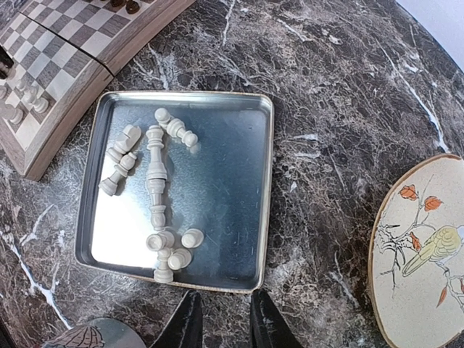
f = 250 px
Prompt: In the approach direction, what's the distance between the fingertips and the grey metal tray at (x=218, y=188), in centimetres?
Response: 12.2 centimetres

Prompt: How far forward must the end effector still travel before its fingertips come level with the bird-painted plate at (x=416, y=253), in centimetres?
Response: 6.8 centimetres

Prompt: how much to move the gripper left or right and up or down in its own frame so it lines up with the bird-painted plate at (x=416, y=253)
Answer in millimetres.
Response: right: 180 millimetres; down: 57 millimetres

